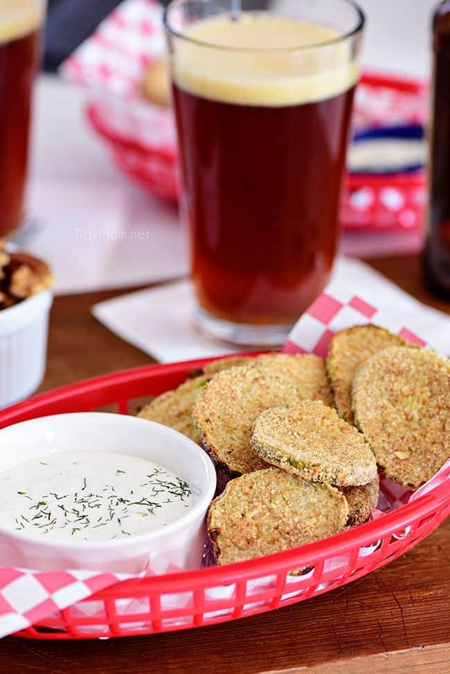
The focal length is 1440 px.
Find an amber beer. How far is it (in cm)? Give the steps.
Pixel: (261, 162)
Edge pixels: (261, 326), (264, 13)
Apparent span = sqrt((264 - 261)**2 + (326 - 13)**2) = 313 px
True span ~ 14.2 cm
Distance from the camera = focal length * true span / apparent span = 1440 * 14.2 / 313 = 65.3 cm
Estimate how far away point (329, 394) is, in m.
0.553
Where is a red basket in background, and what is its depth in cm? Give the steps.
Pixel: (361, 194)
Edge pixels: (93, 125), (422, 172)
Apparent span = sqrt((422 - 93)**2 + (172 - 125)**2) = 332 px
True span ~ 18.6 cm
Distance from the camera = focal length * true span / apparent span = 1440 * 18.6 / 332 = 80.7 cm
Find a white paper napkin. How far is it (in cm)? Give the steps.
Pixel: (159, 322)
Edge pixels: (94, 304), (241, 350)
Apparent span = sqrt((241 - 94)**2 + (350 - 304)**2) = 154 px
True span ~ 7.5 cm
Distance from the camera = focal length * true span / apparent span = 1440 * 7.5 / 154 = 70.1 cm
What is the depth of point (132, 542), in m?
0.454
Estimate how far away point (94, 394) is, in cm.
55.7
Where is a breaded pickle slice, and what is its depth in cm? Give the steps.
Pixel: (273, 515)
Edge pixels: (208, 527), (345, 501)
Apparent span = sqrt((345 - 208)**2 + (527 - 501)**2) = 139 px
True span ~ 4.7 cm
Distance from the camera = focal length * true span / apparent span = 1440 * 4.7 / 139 = 48.7 cm
